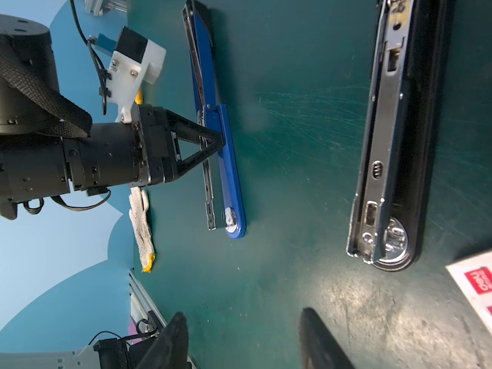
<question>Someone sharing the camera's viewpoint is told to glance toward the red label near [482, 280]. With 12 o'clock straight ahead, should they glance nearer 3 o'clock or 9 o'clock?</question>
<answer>3 o'clock</answer>
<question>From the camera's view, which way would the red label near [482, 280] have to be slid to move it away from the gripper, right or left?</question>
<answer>right</answer>
